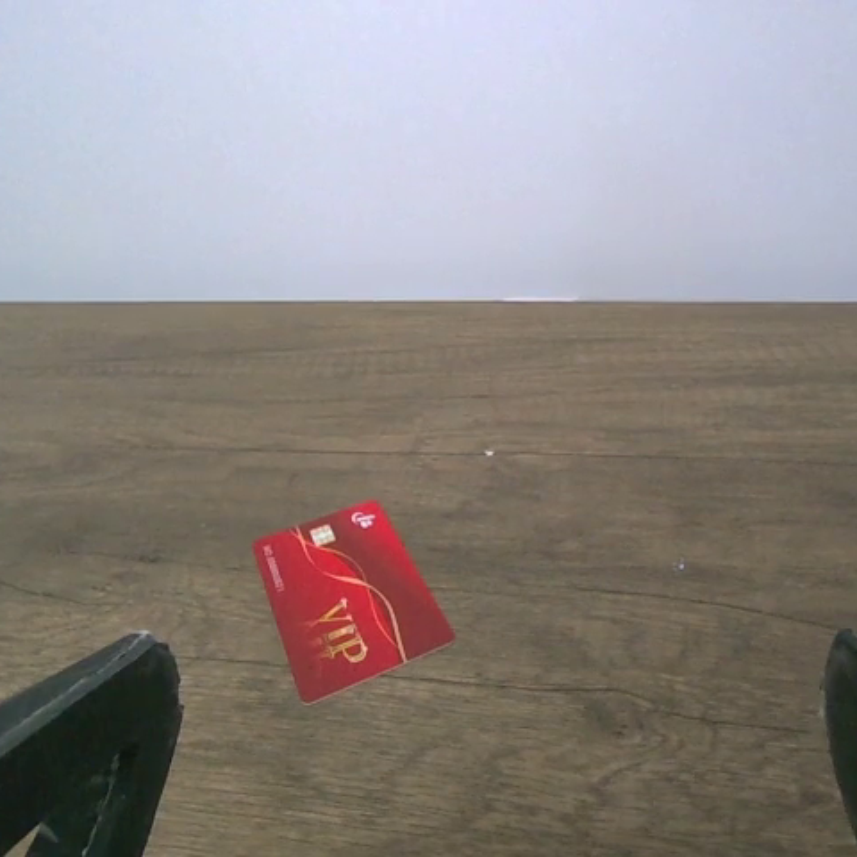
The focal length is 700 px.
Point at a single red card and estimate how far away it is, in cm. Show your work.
Location: (352, 599)
Edges: (277, 623), (419, 574)
Size in pixels = √((419 − 277)² + (623 − 574)²) = 150 px
Actual size ≈ 5.4 cm
Distance from the camera = focal length × actual size / size in pixels = 700 × 5.4 / 150 = 25.2 cm
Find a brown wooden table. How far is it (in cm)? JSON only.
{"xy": [723, 411], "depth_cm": 34.6}
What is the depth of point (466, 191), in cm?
46.9
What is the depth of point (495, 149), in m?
0.451
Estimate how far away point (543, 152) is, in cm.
44.9
